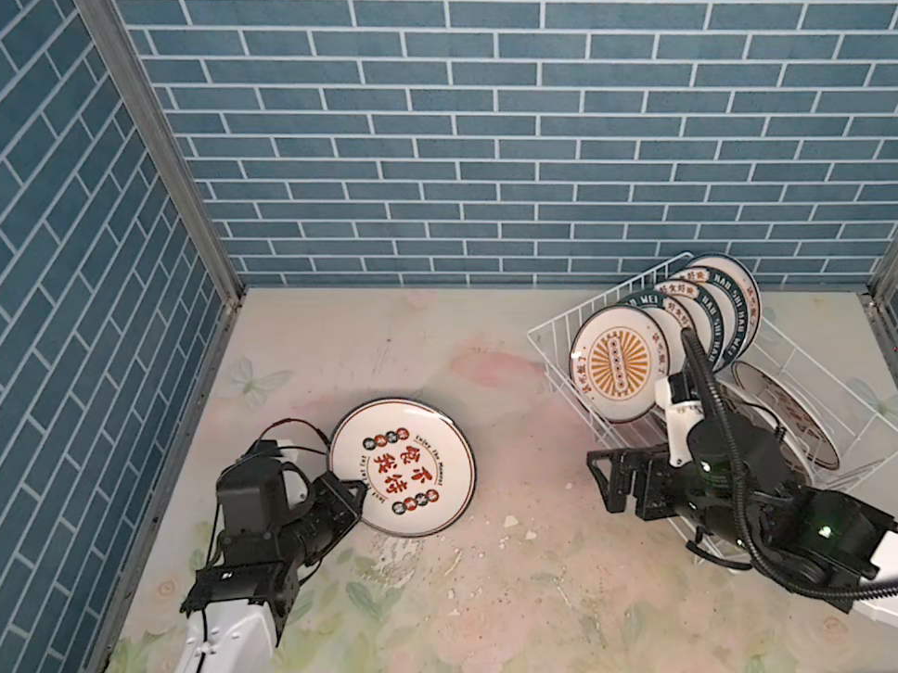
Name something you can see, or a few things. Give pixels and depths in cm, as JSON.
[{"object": "red rim small plate", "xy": [750, 289], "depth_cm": 103.0}]
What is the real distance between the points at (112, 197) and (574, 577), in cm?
80.7
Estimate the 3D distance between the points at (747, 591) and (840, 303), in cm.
59.8
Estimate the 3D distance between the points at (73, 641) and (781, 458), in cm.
86.4
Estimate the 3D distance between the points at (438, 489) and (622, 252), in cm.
55.3
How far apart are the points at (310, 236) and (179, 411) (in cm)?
35.9
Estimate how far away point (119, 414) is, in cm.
92.9
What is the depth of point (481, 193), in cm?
111.2
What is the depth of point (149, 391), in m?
1.02
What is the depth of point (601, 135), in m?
1.03
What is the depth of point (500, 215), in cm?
114.5
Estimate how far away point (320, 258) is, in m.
1.23
